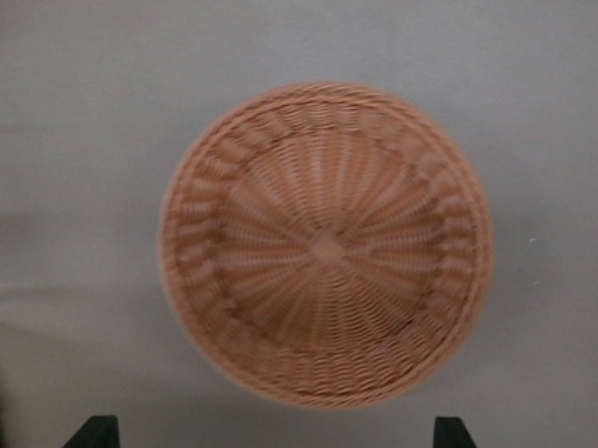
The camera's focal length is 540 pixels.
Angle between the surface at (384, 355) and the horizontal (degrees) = 58
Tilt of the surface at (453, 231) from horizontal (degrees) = 55
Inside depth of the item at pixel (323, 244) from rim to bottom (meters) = 0.05
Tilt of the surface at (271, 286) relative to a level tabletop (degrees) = 3
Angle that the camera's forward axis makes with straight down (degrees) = 12
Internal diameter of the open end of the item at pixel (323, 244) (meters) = 0.27
